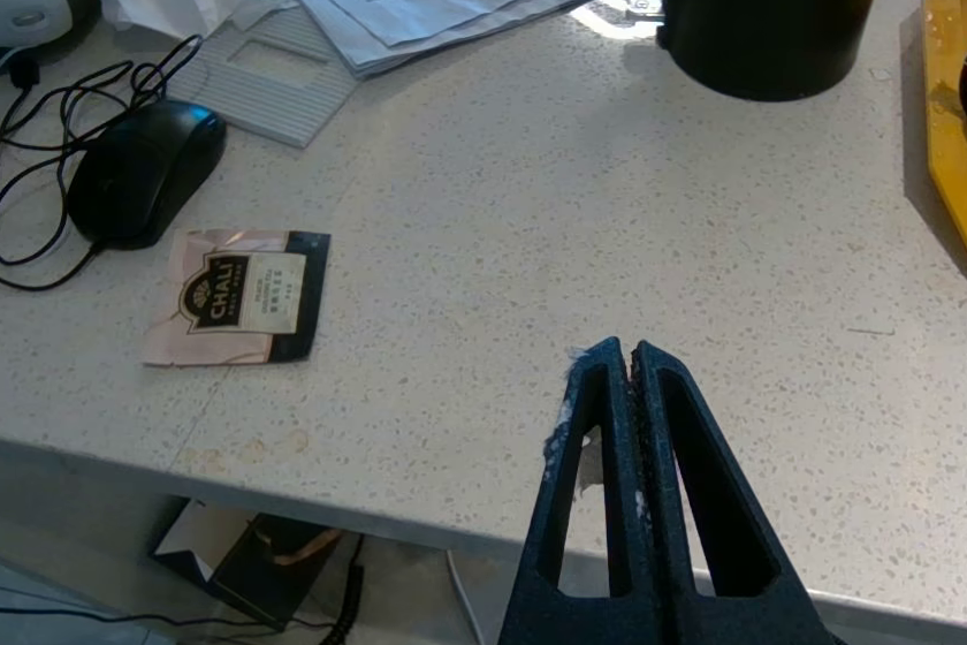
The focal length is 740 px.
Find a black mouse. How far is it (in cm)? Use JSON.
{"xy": [150, 158], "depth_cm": 45.1}
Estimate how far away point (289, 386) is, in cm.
39.8
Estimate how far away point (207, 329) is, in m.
0.41
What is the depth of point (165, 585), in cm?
103.8
